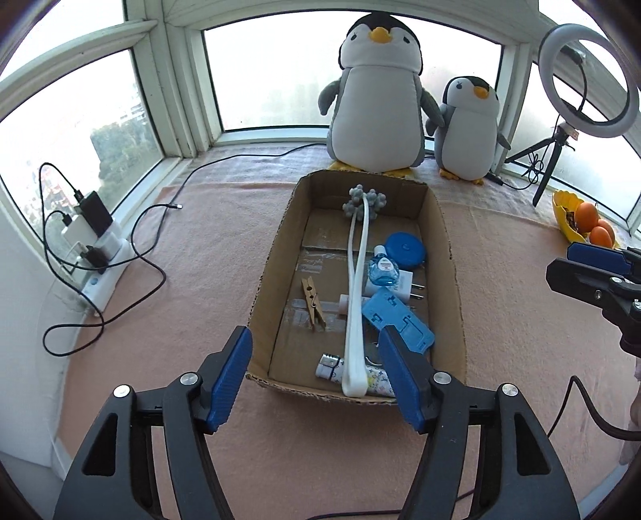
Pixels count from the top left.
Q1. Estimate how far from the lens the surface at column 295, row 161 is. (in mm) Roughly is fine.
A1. 455mm

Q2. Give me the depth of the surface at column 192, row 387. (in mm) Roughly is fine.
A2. 68mm

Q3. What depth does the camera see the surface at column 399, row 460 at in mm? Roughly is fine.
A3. 161mm

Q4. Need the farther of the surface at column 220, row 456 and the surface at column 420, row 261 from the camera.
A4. the surface at column 420, row 261

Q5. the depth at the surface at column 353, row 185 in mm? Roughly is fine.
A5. 315mm

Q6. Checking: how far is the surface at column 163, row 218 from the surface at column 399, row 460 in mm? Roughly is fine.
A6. 472mm

